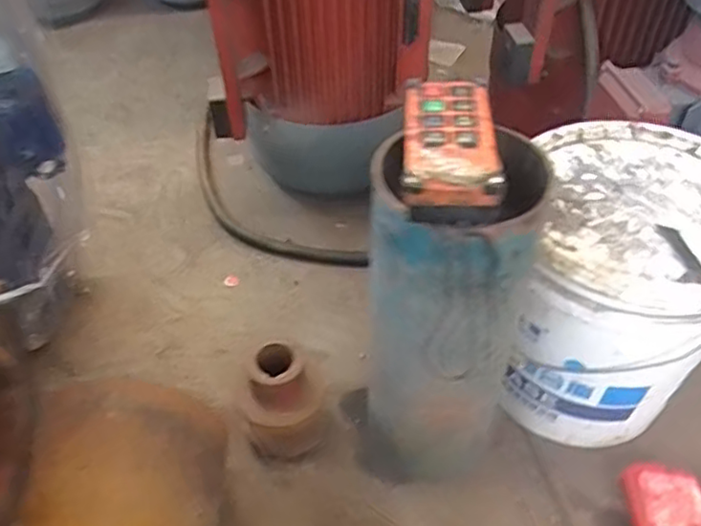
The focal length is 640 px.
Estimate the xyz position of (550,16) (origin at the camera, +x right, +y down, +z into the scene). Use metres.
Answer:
(0.316, -0.391, 1.031)

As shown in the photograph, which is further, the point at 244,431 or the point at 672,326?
the point at 244,431

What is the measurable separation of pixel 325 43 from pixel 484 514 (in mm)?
708

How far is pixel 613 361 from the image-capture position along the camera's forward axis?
69.1 cm

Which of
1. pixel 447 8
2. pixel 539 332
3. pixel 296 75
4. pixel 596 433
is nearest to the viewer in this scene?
pixel 539 332

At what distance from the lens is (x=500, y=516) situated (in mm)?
780

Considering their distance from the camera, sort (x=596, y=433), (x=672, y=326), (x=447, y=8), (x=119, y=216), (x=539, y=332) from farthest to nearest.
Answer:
(x=447, y=8) → (x=119, y=216) → (x=596, y=433) → (x=539, y=332) → (x=672, y=326)

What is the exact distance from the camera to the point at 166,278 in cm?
105.9

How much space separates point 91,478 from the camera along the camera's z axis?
60.3 centimetres

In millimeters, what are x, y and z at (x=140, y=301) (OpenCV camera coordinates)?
(-341, 63, 1012)

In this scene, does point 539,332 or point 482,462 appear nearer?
point 539,332

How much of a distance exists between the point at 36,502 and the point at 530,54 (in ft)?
3.10

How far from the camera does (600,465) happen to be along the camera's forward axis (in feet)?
2.74

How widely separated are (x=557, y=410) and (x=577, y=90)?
555mm

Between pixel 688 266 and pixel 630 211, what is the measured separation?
8.6cm

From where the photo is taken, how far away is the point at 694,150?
0.77 meters

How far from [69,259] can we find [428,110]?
0.68m

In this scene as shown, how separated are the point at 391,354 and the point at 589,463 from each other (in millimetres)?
346

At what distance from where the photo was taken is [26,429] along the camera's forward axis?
0.51 metres

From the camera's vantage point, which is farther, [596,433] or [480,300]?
[596,433]

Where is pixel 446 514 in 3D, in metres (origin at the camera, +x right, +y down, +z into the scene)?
(0.114, 0.302, 0.775)

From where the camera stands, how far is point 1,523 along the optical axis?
45.0 cm

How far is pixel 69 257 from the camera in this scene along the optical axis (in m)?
0.98
